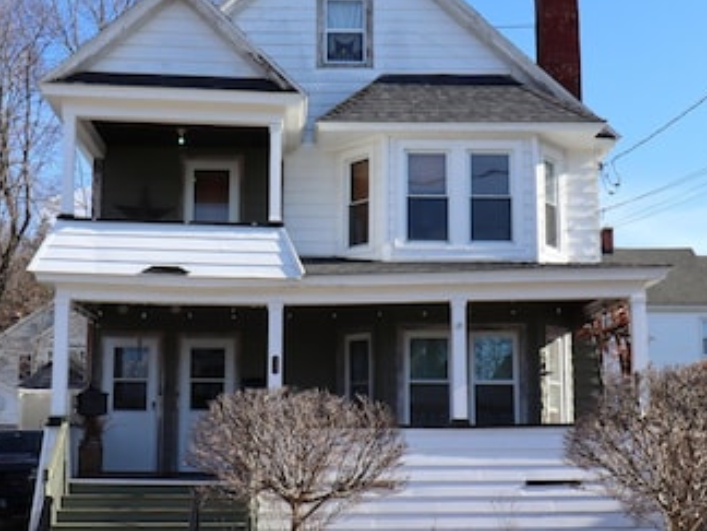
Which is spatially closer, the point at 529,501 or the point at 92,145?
the point at 529,501

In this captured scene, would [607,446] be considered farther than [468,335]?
No

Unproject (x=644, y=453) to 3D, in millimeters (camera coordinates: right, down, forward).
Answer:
(2218, 1434, 7983)

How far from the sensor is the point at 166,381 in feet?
56.0

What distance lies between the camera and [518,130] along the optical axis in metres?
16.7

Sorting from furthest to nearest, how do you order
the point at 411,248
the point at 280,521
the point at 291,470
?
1. the point at 411,248
2. the point at 280,521
3. the point at 291,470

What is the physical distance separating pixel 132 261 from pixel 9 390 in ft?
55.1

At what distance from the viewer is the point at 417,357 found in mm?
16829

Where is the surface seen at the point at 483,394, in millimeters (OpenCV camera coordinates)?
(2073, 2064, 16657)

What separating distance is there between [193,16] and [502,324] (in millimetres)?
6897

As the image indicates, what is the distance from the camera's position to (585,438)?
29.1ft

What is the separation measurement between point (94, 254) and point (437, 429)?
5591 millimetres

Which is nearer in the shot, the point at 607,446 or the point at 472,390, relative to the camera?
the point at 607,446

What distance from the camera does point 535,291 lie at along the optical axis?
49.0ft

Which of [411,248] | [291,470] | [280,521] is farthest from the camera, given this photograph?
[411,248]

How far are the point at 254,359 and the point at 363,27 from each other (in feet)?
20.1

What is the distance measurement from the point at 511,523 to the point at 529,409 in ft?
9.95

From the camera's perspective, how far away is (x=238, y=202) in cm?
1763

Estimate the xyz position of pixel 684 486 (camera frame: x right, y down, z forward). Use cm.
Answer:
(245, 164, 776)

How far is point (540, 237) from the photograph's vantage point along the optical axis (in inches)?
657

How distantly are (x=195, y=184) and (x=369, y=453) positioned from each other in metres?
9.95

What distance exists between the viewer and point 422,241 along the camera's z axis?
16616 mm

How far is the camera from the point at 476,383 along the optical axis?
1667 cm
